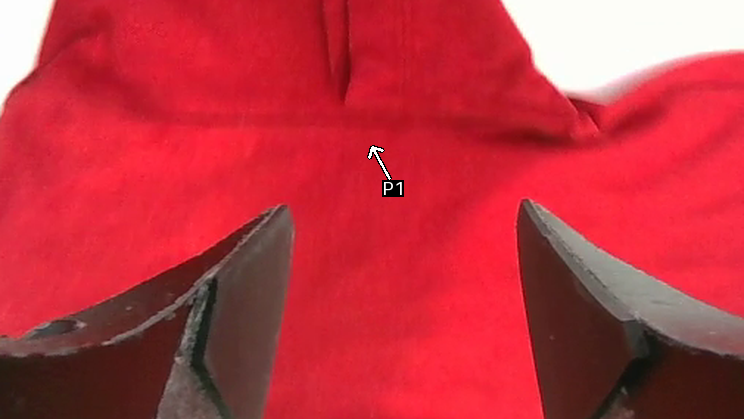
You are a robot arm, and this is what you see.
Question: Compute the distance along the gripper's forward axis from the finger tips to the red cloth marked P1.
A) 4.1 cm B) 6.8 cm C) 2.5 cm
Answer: B) 6.8 cm

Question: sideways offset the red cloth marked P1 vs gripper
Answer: 1.3 cm to the left

